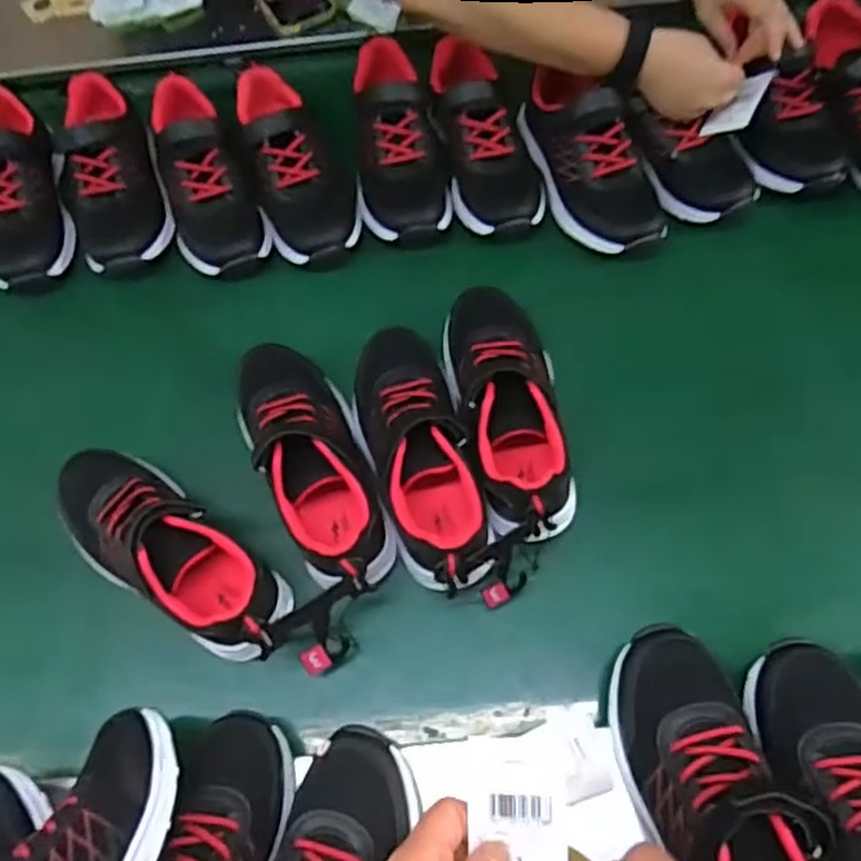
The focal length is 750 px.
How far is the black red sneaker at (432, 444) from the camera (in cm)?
64.2
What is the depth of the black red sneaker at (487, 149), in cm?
77.4
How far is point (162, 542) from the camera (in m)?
0.570
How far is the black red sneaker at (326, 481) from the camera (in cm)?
64.4
